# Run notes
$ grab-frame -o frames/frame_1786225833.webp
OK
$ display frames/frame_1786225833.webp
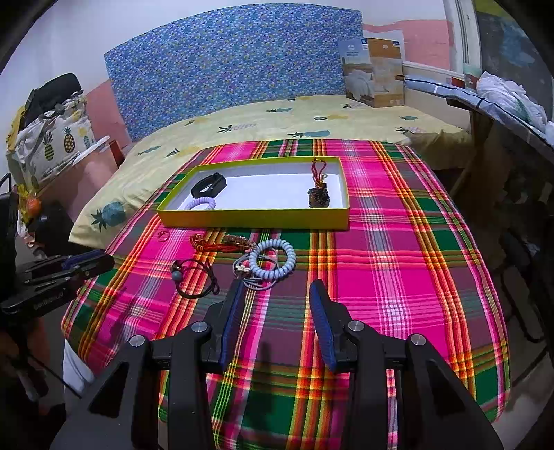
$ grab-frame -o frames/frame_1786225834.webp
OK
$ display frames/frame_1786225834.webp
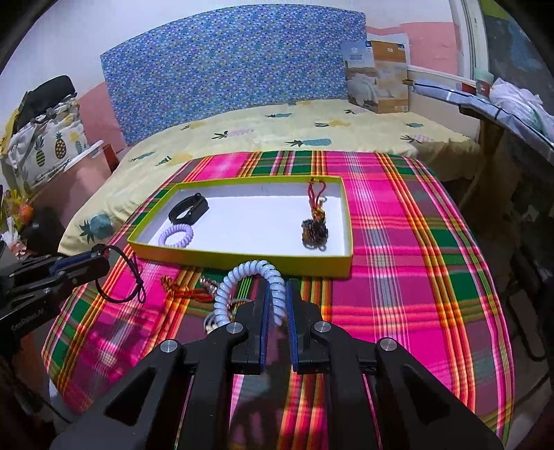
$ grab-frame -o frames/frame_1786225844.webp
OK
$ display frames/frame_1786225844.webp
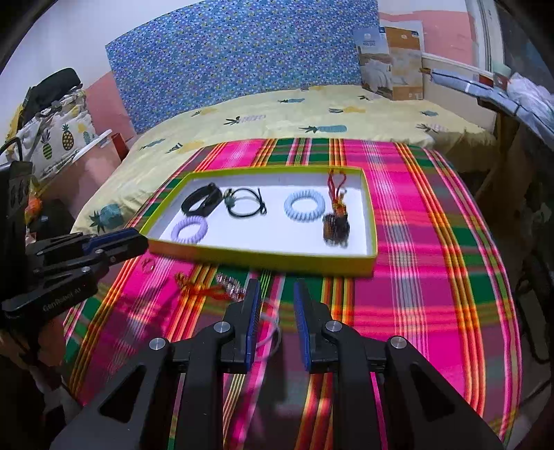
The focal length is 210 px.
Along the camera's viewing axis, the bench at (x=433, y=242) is eight inches out.
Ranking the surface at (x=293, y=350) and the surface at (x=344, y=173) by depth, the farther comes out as the surface at (x=344, y=173).
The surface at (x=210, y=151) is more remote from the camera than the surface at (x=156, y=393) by seventeen inches.
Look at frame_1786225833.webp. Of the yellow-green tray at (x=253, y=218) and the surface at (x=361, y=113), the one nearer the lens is the yellow-green tray at (x=253, y=218).
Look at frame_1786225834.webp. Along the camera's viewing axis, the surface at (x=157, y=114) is forty-five inches out.
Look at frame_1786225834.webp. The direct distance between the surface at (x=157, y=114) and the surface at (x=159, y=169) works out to thirty-three inches.
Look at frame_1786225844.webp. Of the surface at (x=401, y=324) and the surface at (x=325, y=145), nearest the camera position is the surface at (x=401, y=324).
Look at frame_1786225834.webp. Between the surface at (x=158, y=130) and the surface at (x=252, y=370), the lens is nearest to the surface at (x=252, y=370).
